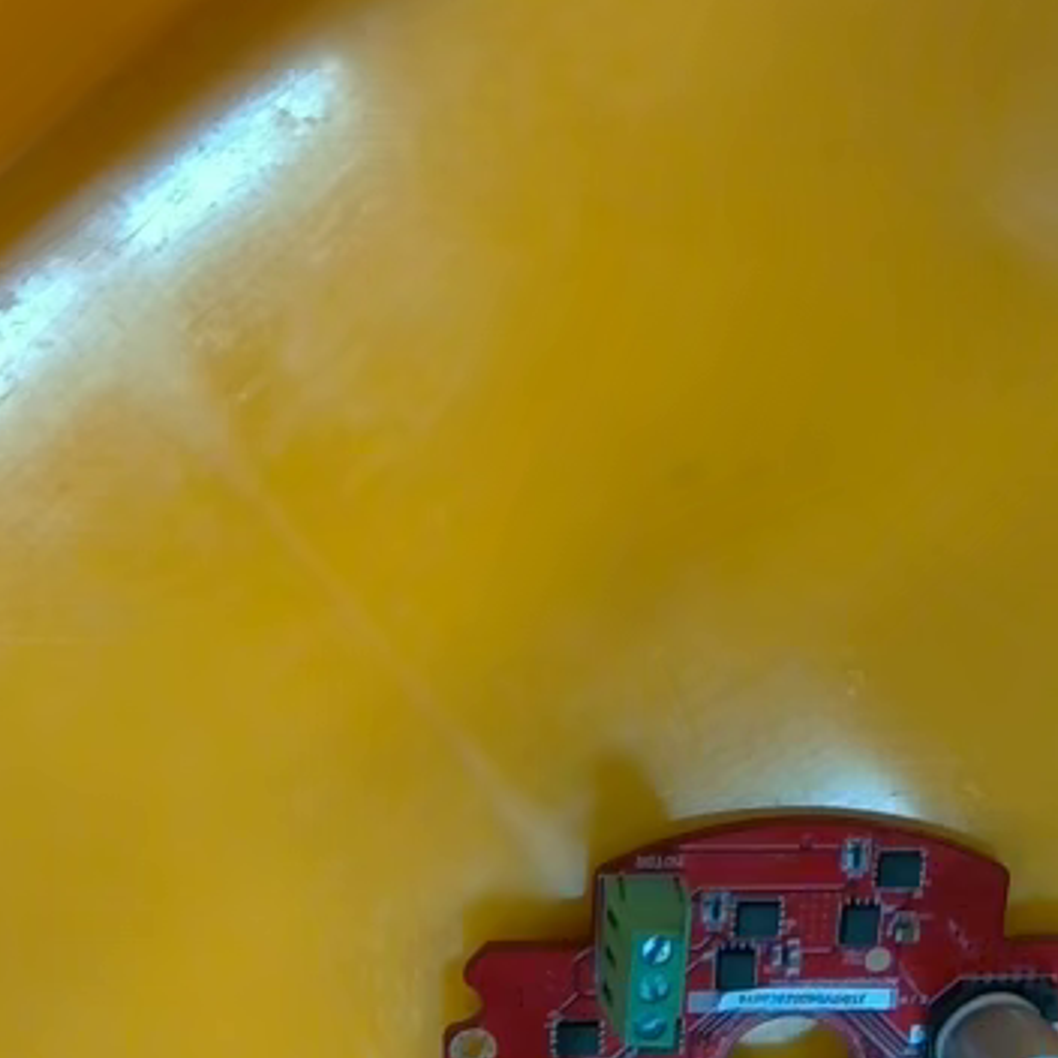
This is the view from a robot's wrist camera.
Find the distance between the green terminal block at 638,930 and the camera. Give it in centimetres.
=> 14.2
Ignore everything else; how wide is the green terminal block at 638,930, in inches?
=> 0.4
